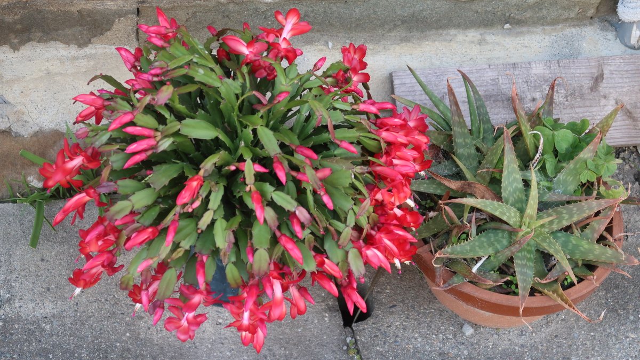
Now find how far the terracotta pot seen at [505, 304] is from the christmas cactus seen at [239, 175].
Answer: 38.8 centimeters
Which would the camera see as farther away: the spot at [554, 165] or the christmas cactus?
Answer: The spot at [554, 165] sits farther back.
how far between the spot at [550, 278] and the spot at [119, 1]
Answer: Roughly 77.9 centimeters in a straight line.
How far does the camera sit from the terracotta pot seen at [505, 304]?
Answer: 105.5 centimeters.
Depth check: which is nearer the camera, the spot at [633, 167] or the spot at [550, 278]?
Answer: That's the spot at [550, 278].
